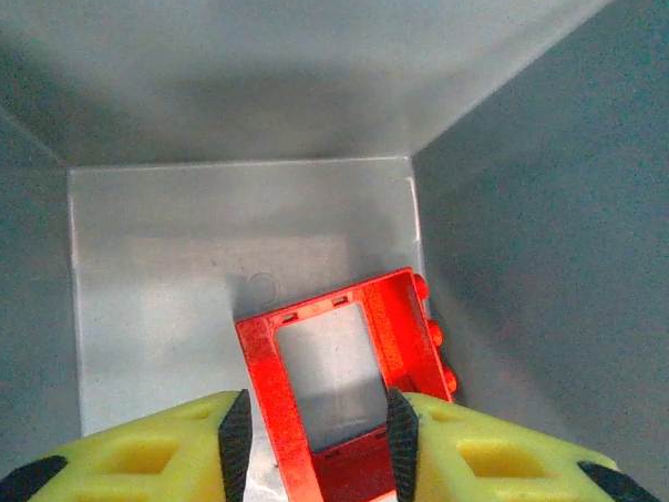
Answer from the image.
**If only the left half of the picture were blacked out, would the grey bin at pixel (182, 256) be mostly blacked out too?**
yes

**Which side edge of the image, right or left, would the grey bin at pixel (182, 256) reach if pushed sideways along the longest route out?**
right

